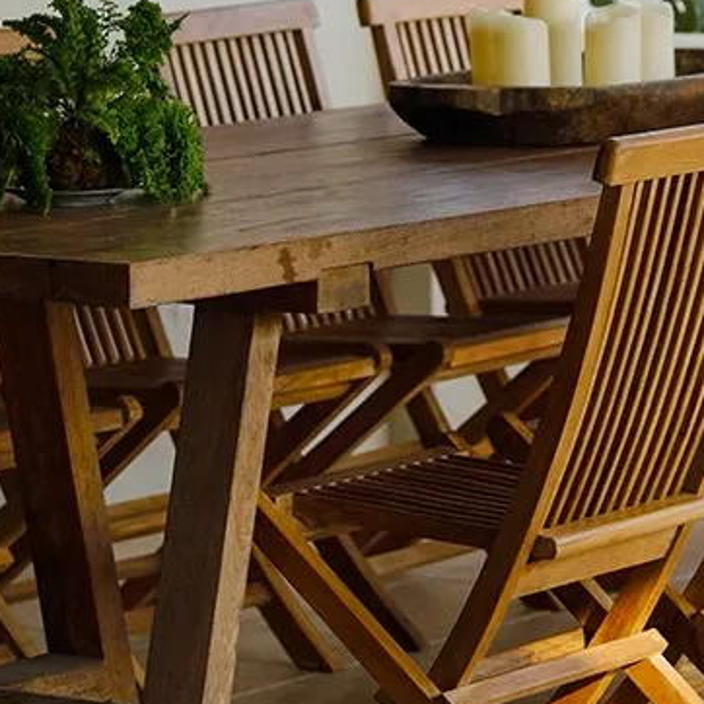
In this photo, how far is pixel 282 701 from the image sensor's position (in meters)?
4.93

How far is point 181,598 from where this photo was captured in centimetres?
395

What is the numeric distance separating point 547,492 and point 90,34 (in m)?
0.89

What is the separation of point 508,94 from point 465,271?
102 cm

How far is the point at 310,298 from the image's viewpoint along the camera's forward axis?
12.6 ft

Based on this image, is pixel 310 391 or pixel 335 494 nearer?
pixel 335 494

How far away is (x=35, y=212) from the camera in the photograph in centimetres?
413

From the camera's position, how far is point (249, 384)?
12.8 ft

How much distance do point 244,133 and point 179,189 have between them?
94cm

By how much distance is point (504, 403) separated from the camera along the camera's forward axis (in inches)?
207

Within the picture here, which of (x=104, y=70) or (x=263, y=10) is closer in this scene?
(x=104, y=70)

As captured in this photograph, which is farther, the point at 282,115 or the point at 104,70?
the point at 282,115

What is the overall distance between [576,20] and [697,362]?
1.04 metres

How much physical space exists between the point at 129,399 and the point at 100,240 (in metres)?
1.12

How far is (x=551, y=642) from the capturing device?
4.27m

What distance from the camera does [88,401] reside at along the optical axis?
477cm

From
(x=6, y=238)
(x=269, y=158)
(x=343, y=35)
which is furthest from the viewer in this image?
(x=343, y=35)

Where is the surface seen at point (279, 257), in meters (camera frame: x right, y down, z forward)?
(-0.09, -0.11, 3.81)

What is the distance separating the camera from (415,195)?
4.27 meters

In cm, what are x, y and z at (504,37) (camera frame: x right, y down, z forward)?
(23, -48, 486)

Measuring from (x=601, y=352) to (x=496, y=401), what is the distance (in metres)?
1.41

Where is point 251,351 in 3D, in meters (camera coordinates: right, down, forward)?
(-0.12, 0.00, 3.90)

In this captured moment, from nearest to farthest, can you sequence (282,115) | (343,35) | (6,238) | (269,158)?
1. (6,238)
2. (269,158)
3. (282,115)
4. (343,35)
